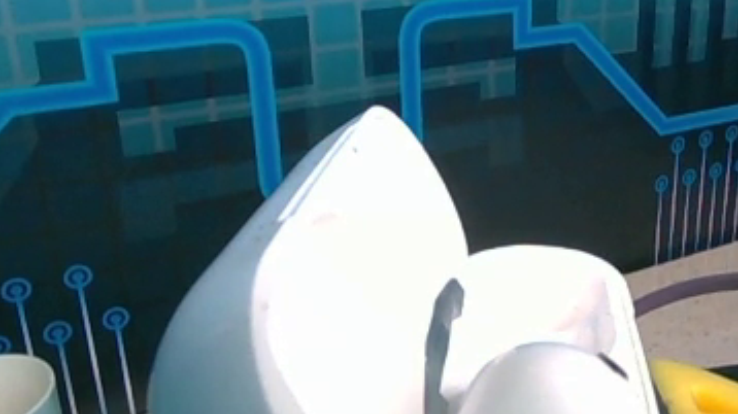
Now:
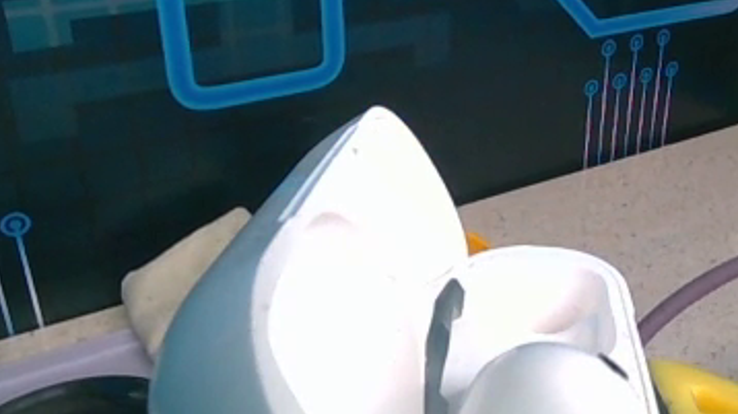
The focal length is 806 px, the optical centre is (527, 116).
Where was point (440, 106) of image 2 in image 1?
[513, 203]
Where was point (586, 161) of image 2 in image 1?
[657, 257]
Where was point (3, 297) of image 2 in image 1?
[100, 388]
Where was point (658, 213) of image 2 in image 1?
[731, 311]
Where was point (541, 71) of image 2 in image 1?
[611, 168]
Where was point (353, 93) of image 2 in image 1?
hidden
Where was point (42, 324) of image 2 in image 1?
out of view
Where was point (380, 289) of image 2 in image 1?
on the gripper
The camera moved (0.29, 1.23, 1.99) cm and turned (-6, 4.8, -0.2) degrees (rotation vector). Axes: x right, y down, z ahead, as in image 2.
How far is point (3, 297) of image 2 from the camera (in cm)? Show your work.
Same point in image 1: (100, 388)
Lens distortion: too large to triangulate
Depth: about 55.3 cm
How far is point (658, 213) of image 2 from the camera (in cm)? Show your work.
Same point in image 1: (731, 311)
Lens distortion: small
With the camera's turn undone = (731, 311) rotated by (6, -4.8, 0.2) degrees = (657, 222)
Shift in y = 222 - 213 = 9 px, too small to triangulate
Depth: about 76.1 cm
